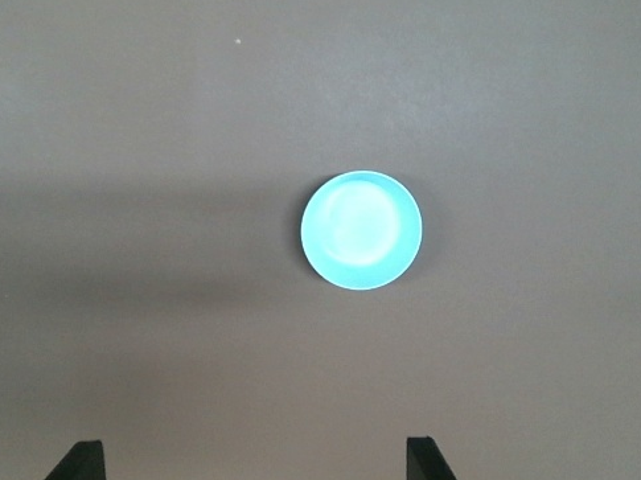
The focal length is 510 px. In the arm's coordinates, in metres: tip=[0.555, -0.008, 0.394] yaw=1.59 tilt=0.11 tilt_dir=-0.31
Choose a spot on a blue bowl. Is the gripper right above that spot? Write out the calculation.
Blue bowl: at (362, 232)
Where the gripper would land: (289, 236)
Offset right in the image ~ 0.078 m
Offset up in the image ~ 0.006 m
Image right, in the arm's axes = (cos(yaw), sin(yaw)) = (cos(1.59), sin(1.59)) = (-0.019, 1.000)
Image up, in the arm's axes = (-sin(yaw), cos(yaw)) = (-1.000, -0.019)
Move = offset right * image right + offset up * image up = 0.078 * (-0.019, 1.000) + 0.006 * (-1.000, -0.019) = (-0.007, 0.078) m
Target = tip + move = (0.555, -0.008) + (-0.007, 0.078) = (0.548, 0.070) m
Length of the move = sqrt((-0.007)**2 + 0.078**2) = 0.078 m
Lined up (within 0.02 m)? 0.078 >= 0.02, so no
